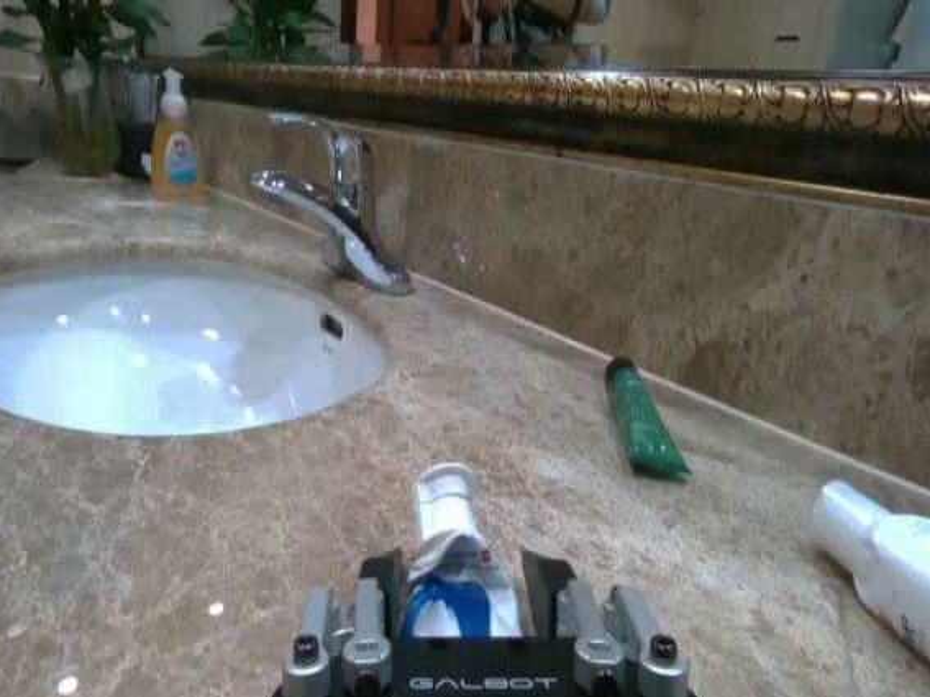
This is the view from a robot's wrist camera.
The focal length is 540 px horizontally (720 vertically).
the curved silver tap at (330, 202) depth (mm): 565
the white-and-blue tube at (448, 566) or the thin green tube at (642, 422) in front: white-and-blue tube
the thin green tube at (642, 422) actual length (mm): 89
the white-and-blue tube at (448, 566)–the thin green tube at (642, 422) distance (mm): 190
